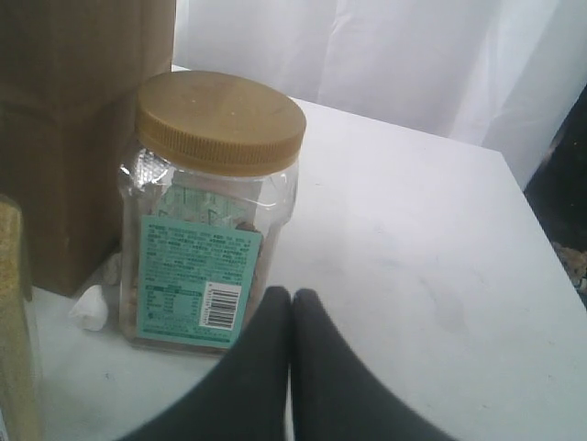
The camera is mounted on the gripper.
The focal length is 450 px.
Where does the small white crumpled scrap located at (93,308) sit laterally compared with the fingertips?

0.125 m left.

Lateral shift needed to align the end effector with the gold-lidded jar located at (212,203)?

0.040 m left.

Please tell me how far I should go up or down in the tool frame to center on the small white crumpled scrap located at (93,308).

0.095 m down.

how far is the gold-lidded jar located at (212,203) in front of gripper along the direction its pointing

0.117 m.

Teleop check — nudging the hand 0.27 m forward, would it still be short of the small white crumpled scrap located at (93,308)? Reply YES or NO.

NO.

